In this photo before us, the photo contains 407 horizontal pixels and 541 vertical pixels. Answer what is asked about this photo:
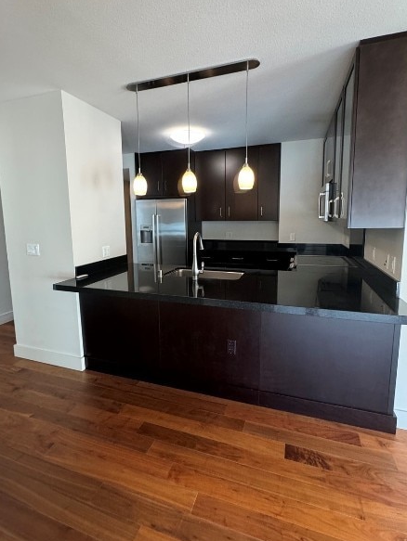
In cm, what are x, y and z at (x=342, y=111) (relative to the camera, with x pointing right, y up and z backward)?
(113, 131, -224)

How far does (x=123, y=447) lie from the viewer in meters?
1.79

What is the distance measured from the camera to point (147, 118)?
281cm

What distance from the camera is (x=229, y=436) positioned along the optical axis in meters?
1.90

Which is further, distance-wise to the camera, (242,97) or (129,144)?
(129,144)

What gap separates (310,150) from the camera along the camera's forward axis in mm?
3830

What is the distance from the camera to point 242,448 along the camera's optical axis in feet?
5.94

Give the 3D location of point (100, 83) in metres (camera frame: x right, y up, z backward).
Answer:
(-0.81, 1.48, -2.06)

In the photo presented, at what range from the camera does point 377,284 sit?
2223mm

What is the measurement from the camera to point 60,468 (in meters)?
1.65

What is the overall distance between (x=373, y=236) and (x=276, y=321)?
140 cm

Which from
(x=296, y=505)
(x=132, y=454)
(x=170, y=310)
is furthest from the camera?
(x=170, y=310)

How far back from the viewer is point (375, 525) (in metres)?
1.40

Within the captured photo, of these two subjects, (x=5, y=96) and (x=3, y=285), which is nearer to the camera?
(x=5, y=96)

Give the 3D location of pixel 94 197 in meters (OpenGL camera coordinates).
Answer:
(-1.08, 0.73, -2.63)

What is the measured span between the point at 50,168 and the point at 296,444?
9.29 ft

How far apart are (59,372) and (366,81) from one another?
3.34 meters

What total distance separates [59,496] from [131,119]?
312cm

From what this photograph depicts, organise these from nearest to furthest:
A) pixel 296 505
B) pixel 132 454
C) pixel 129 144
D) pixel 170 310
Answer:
pixel 296 505, pixel 132 454, pixel 170 310, pixel 129 144

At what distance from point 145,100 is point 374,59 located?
174 centimetres

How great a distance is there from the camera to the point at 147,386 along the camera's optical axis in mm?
2426

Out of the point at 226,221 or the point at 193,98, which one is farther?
the point at 226,221

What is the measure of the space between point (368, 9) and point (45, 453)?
3101mm
